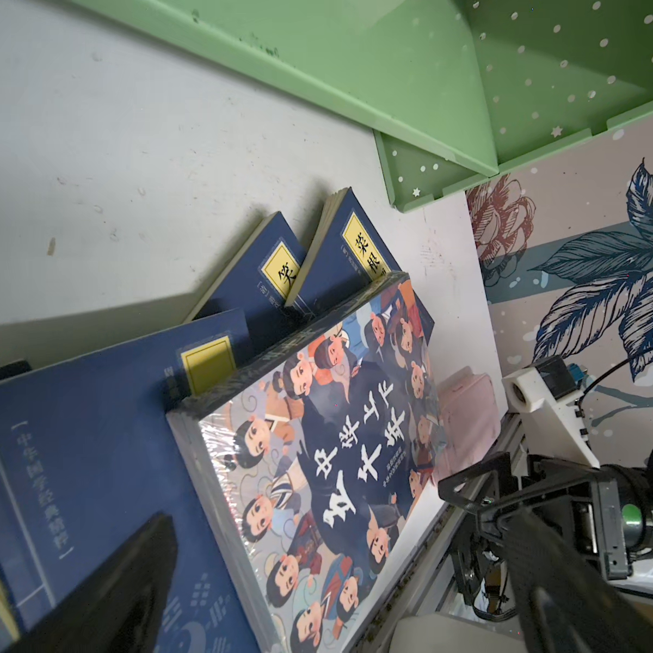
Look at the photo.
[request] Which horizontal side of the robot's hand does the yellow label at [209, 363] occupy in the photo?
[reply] left
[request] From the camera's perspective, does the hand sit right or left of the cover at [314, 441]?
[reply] right
